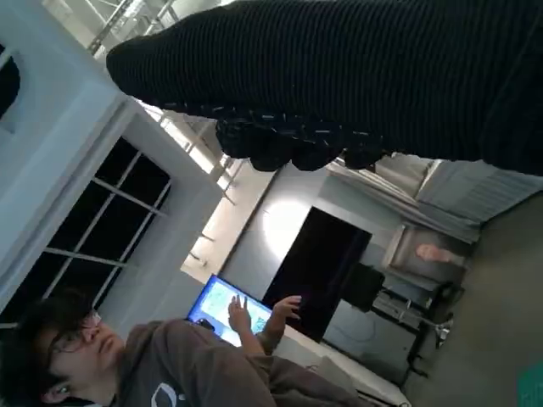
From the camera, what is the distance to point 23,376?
1.894 ft

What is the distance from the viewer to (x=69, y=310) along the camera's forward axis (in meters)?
0.64

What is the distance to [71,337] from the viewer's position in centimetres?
61.9

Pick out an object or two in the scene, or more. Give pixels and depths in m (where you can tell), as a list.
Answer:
- person (128,357): 0.655 m
- lit screen (223,309)

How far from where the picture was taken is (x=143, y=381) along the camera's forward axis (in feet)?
2.02

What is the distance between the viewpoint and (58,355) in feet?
1.98

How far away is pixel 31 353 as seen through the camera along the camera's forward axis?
59.2cm
